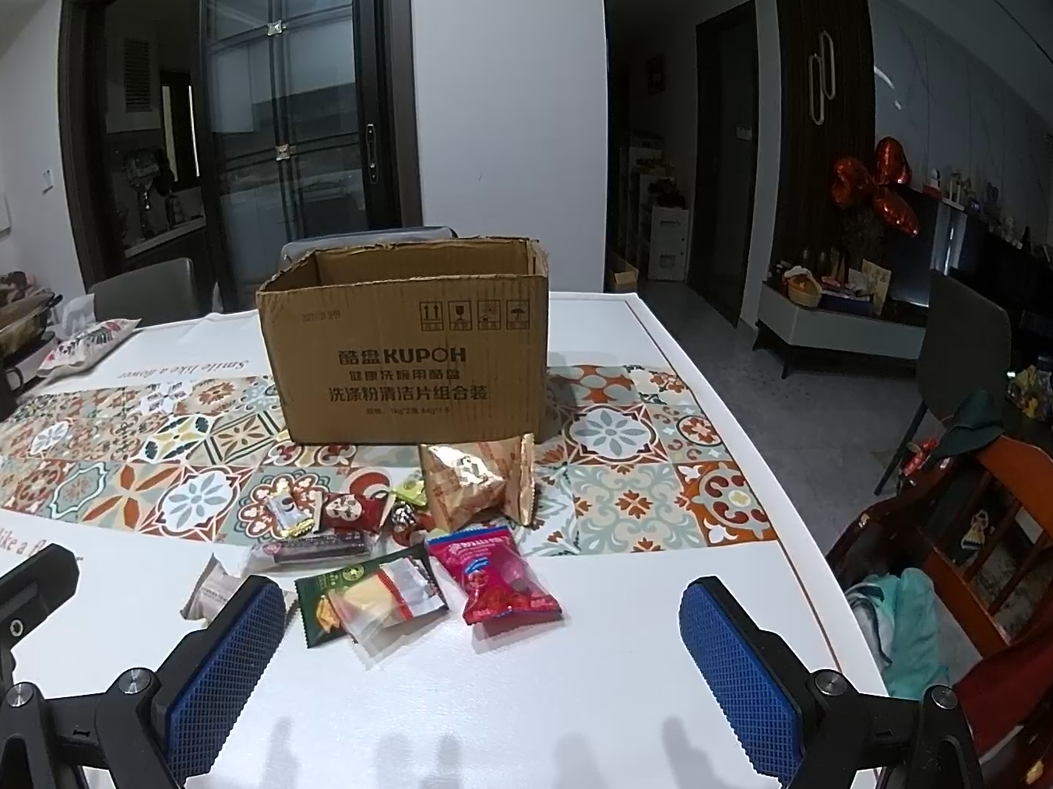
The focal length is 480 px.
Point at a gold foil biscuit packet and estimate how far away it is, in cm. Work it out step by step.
Pixel: (469, 478)
Edge pixels: (426, 490), (533, 478)
Span in pixels = sqrt((533 - 426)^2 + (490 - 478)^2) = 108 px
Actual span ≈ 7.7 cm
Depth = focal length * actual span / span in pixels = 480 * 7.7 / 108 = 34.2 cm
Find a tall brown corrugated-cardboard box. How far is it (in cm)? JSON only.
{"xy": [391, 345], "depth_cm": 36.4}
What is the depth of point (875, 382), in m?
2.02
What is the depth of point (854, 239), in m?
1.86
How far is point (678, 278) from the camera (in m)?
3.41
